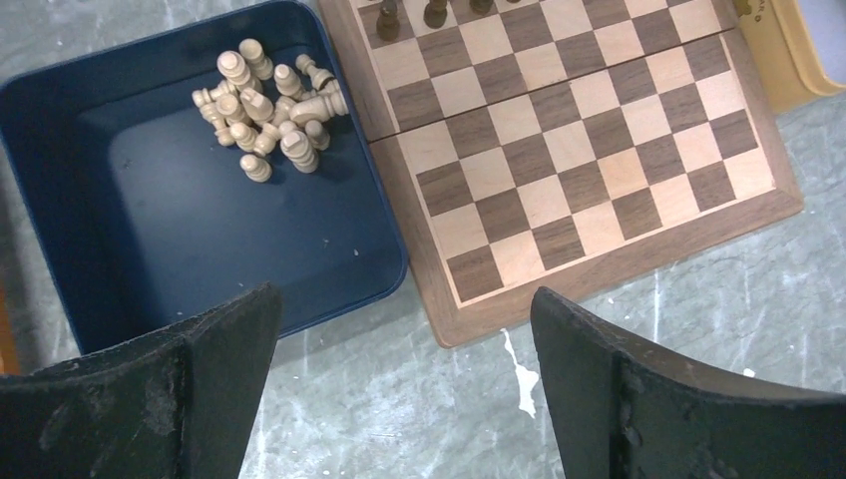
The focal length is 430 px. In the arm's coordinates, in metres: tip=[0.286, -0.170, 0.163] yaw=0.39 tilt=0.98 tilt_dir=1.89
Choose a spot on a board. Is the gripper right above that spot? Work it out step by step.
Board: at (571, 174)
Spot straight below the gripper: (391, 288)
Error right in the picture ≈ 0.122 m
Error up in the picture ≈ 0.079 m
Picture right, in the arm's axes = (cos(yaw), sin(yaw)) = (cos(0.39), sin(0.39)) = (0.925, 0.380)
Picture up, in the arm's axes = (-sin(yaw), cos(yaw)) = (-0.380, 0.925)
Move = error right × picture right + error up × picture up = 0.122 × (0.925, 0.380) + 0.079 × (-0.380, 0.925) = (0.083, 0.119) m
New position = tip + move = (0.286, -0.170) + (0.083, 0.119) = (0.369, -0.051) m
Distance to move = √(0.083² + 0.119²) = 0.145 m
Lined up (within 0.02 m)? 0.145 ≥ 0.02, so no
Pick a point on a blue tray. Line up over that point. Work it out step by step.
Blue tray: at (166, 234)
Spot straight below the gripper: (391, 288)
Error right in the picture ≈ -0.150 m
Error up in the picture ≈ 0.034 m
Picture right, in the arm's axes = (cos(yaw), sin(yaw)) = (cos(0.39), sin(0.39)) = (0.925, 0.380)
Picture up, in the arm's axes = (-sin(yaw), cos(yaw)) = (-0.380, 0.925)
Move = error right × picture right + error up × picture up = -0.150 × (0.925, 0.380) + 0.034 × (-0.380, 0.925) = (-0.152, -0.026) m
New position = tip + move = (0.286, -0.170) + (-0.152, -0.026) = (0.134, -0.196) m
Distance to move = √((-0.152)² + (-0.026)²) = 0.154 m
Lined up before moving (within 0.02 m)? 0.154 ≥ 0.02, so no
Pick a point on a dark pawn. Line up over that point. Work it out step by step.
Dark pawn: at (392, 29)
Spot straight below the gripper: (391, 288)
Error right in the picture ≈ -0.002 m
Error up in the picture ≈ 0.168 m
Picture right, in the arm's axes = (cos(yaw), sin(yaw)) = (cos(0.39), sin(0.39)) = (0.925, 0.380)
Picture up, in the arm's axes = (-sin(yaw), cos(yaw)) = (-0.380, 0.925)
Move = error right × picture right + error up × picture up = -0.002 × (0.925, 0.380) + 0.168 × (-0.380, 0.925) = (-0.066, 0.155) m
New position = tip + move = (0.286, -0.170) + (-0.066, 0.155) = (0.220, -0.015) m
Distance to move = √((-0.066)² + 0.155²) = 0.168 m
Lined up before moving (within 0.02 m)? 0.168 ≥ 0.02, so no
